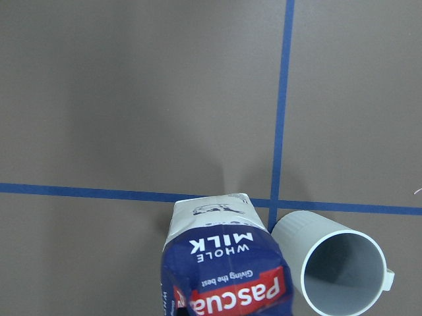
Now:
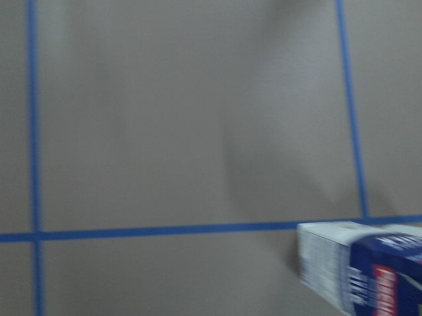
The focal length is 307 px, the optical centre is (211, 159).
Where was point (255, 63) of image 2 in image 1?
[216, 26]
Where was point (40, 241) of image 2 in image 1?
out of view
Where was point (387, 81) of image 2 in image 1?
[364, 67]
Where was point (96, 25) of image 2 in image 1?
out of view
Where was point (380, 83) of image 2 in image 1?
[355, 68]
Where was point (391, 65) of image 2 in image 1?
[372, 48]
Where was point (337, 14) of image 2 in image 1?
out of view
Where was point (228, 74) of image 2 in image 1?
[183, 35]
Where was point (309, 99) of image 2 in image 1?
[272, 76]
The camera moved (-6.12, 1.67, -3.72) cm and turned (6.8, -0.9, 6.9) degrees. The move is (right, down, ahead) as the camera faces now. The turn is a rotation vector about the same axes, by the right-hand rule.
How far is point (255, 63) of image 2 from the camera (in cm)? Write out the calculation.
Match in image 1: (216, 26)
Lens distortion: small
Without the rotation = (216, 26) rotated by (-6.8, 0.9, -6.9) degrees = (207, 67)
Shift in x = 207 - 255 = -48 px
Pixels from centre = 207 - 211 = -4 px
Depth = (focal length * move right - pixels from centre * move ahead) / shift = (307 * (-6.12) - (-4) * (-3.72)) / (-48) = (-1878.84 - 14.88) / (-48) = -1893.72 / (-48) = 39.5 cm
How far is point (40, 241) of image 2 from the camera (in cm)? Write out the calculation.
Match in image 1: out of view, so can't triangulate
Estimated depth: about 34.7 cm
